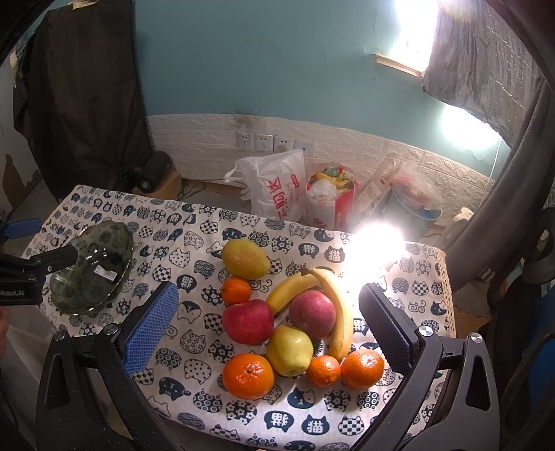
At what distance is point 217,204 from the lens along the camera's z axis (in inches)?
41.37

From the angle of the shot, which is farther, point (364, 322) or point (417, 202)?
point (417, 202)

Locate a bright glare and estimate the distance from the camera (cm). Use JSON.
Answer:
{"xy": [376, 243], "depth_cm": 39.3}

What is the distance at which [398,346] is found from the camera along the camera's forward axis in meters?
0.064

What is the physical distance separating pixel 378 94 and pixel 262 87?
1.459 ft

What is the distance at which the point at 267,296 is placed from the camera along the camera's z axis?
0.356 metres

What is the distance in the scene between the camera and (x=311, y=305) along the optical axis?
0.928 feet

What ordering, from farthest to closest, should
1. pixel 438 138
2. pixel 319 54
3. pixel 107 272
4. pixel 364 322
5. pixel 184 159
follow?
1. pixel 184 159
2. pixel 438 138
3. pixel 319 54
4. pixel 107 272
5. pixel 364 322

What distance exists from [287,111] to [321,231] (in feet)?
1.867

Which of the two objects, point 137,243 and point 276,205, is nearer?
point 137,243

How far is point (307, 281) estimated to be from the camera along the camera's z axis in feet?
1.125

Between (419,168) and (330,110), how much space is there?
41.6cm

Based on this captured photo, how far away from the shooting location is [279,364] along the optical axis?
0.769 ft

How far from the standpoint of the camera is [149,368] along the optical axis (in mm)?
231

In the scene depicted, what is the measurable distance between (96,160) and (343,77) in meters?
1.039

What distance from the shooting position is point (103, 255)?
1.298 feet

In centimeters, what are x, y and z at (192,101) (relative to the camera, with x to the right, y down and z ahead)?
(-33.7, -55.0, 79.9)

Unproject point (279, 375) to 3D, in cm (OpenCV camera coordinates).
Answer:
(1.7, 22.0, 25.6)
